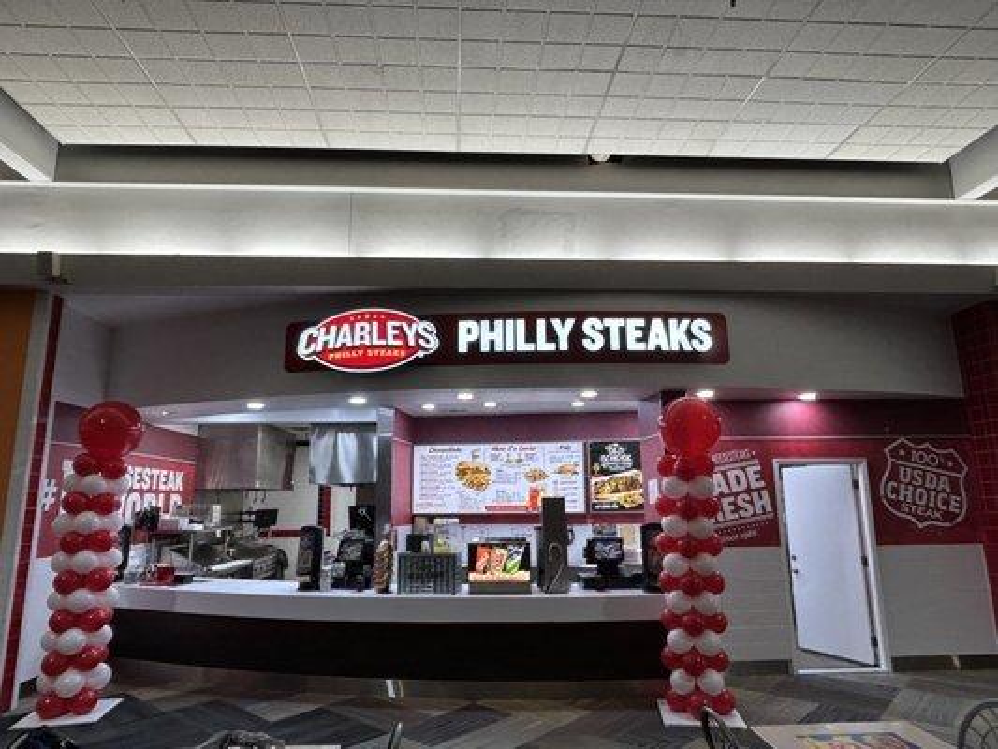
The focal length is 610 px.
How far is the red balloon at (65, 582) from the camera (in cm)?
474.2
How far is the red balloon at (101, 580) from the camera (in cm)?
483.2
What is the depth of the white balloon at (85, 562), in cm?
477.0
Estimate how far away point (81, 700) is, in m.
4.744
